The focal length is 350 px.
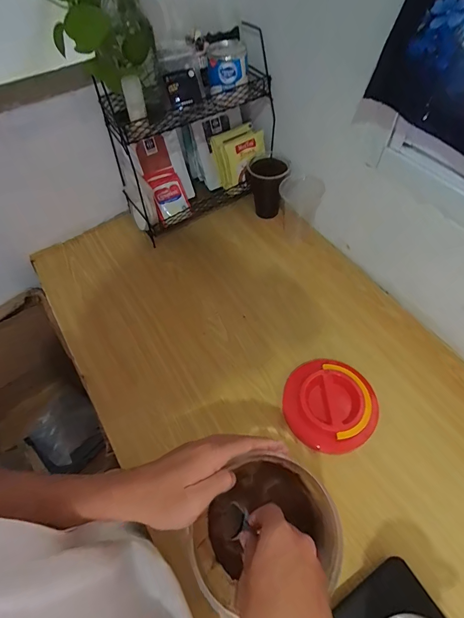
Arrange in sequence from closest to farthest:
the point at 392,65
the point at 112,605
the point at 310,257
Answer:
the point at 112,605 → the point at 392,65 → the point at 310,257

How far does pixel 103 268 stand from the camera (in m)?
0.75

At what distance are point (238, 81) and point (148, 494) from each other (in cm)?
64.9

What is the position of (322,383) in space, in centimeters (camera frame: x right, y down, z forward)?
(14.1, 11.5, 54.7)

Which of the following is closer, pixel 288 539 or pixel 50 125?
pixel 288 539

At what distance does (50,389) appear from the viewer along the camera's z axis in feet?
3.43

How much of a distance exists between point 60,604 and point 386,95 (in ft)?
2.00

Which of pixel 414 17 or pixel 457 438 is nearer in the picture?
pixel 414 17

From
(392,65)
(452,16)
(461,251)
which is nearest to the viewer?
(452,16)

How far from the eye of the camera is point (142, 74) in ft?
1.87

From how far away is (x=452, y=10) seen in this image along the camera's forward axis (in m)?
0.37

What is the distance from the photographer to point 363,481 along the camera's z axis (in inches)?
19.78

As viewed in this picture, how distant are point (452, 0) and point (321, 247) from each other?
1.297ft

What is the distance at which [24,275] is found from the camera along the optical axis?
0.79 m

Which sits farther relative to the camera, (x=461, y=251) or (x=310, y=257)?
(x=310, y=257)

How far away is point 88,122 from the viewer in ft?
2.10

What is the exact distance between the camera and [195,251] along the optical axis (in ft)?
2.42

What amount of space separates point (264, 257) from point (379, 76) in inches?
14.61

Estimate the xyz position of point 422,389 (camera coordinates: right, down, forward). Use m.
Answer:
(0.319, 0.135, 0.590)

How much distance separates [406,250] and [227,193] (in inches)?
15.21

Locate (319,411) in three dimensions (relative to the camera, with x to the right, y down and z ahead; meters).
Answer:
(0.133, 0.155, 0.533)

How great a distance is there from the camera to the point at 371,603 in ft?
1.32

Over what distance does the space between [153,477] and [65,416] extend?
2.879 feet
